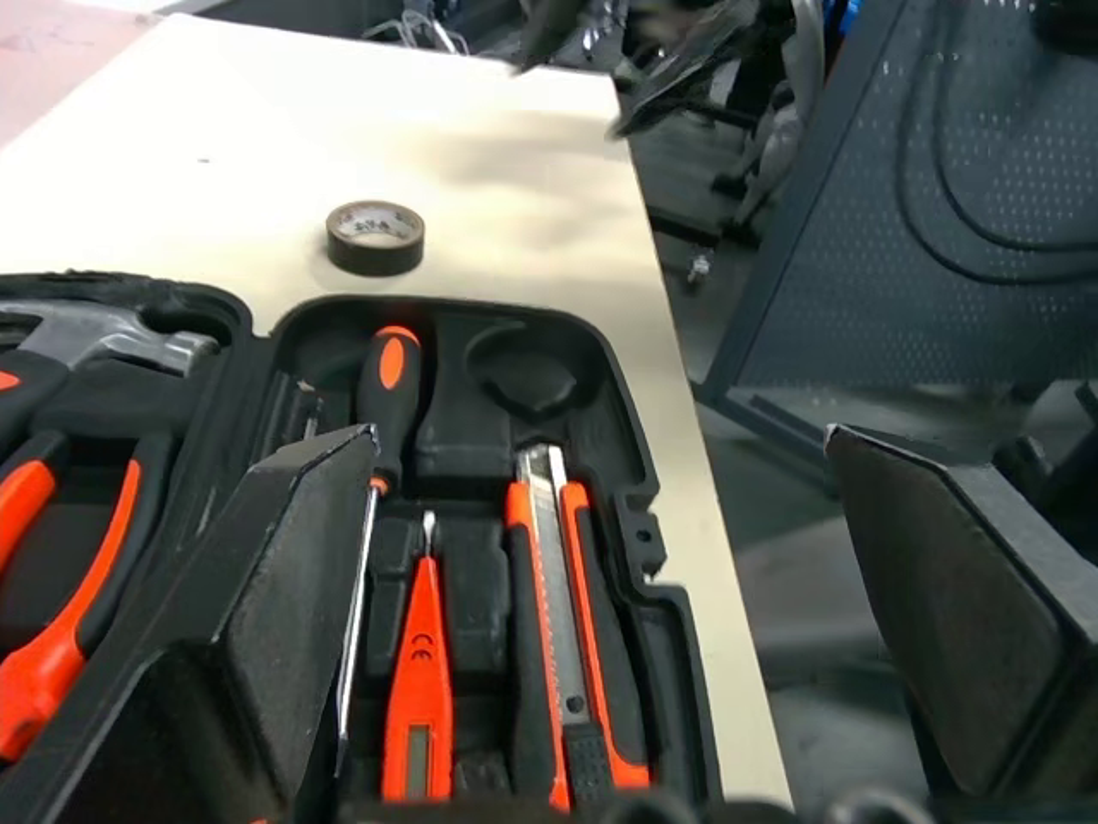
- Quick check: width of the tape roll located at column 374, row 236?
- Approx. 4.8 cm
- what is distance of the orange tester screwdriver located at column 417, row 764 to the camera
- Approx. 17.0 cm
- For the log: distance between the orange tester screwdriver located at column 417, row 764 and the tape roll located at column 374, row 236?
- Approx. 27.5 cm
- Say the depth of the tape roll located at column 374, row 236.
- Approx. 36.6 cm
